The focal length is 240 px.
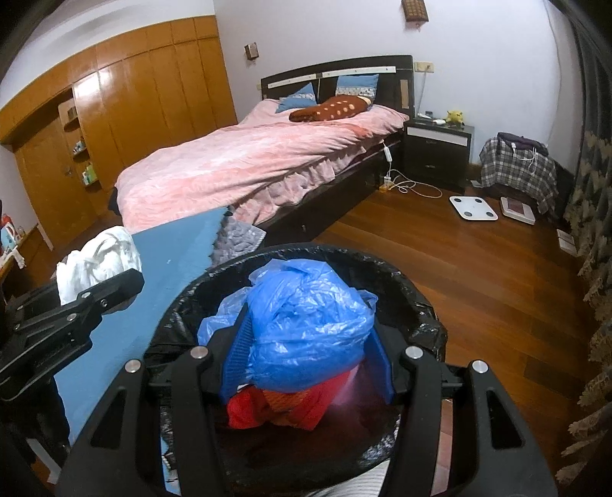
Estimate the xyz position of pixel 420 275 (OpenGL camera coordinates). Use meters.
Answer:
(0.490, -0.107, -0.926)

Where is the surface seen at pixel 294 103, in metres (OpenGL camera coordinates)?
(-0.121, 1.434, -1.949)

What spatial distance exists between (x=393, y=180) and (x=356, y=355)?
1.711 m

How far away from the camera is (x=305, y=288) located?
0.352 feet

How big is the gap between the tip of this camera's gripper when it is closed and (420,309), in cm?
15.6

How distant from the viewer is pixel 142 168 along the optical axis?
130.0 centimetres

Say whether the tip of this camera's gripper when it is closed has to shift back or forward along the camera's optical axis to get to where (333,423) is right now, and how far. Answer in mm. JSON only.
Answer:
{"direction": "forward", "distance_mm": 103}

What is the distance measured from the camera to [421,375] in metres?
0.060

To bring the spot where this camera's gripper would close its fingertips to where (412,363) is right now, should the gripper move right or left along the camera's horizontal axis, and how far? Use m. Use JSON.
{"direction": "right", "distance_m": 0.034}

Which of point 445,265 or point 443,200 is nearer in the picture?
point 445,265

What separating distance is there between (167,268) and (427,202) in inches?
58.01

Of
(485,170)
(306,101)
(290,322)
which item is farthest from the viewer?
(306,101)

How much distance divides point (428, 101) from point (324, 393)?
6.714 ft

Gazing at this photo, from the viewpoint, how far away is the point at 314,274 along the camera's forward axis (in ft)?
0.377

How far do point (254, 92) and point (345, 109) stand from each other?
77.95 inches

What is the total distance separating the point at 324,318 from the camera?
10.0 cm

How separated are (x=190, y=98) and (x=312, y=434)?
372.7cm

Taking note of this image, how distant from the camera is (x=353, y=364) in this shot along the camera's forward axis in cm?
10.5

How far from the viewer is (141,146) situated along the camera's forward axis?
7.589ft

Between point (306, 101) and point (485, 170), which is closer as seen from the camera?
point (485, 170)

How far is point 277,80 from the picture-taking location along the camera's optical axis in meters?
2.252

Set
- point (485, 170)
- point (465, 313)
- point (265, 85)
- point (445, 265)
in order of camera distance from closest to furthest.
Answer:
1. point (465, 313)
2. point (445, 265)
3. point (485, 170)
4. point (265, 85)

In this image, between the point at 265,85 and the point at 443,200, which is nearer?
the point at 443,200

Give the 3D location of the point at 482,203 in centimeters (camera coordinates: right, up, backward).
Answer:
(119.0, 32.2, -124.4)

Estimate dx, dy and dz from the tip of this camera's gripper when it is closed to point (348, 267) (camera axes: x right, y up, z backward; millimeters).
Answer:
(59, 12, -207)

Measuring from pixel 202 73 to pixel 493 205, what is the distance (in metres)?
3.834

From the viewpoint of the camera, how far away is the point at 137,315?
1.036ft
